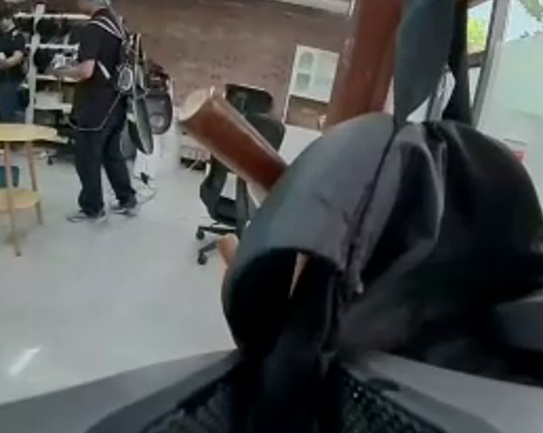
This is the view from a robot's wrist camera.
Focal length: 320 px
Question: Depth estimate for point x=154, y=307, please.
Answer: 162 centimetres

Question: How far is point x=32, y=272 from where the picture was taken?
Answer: 164 centimetres

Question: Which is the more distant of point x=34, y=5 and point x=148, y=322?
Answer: point x=34, y=5

